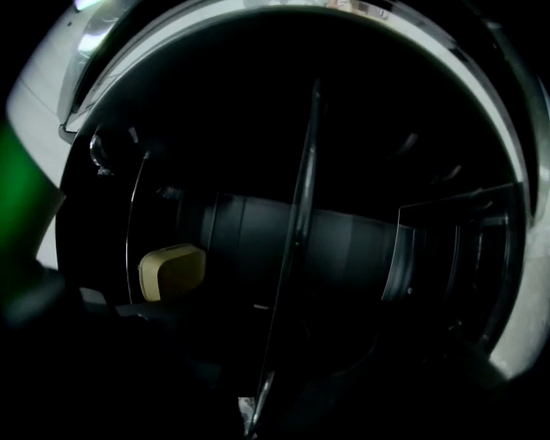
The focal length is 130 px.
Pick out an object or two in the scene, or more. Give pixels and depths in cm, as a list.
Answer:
- tan container [171, 270]: 19.8 cm

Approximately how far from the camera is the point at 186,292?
0.232 meters

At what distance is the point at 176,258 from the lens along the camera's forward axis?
0.212 m

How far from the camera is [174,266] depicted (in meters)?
0.207
